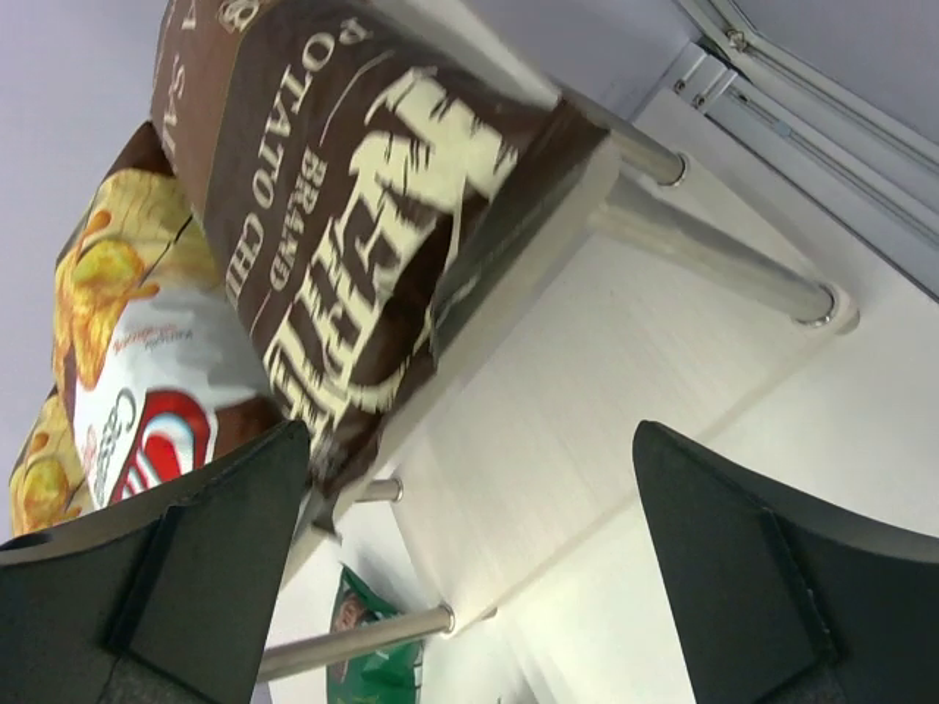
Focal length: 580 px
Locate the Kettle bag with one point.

(x=338, y=220)

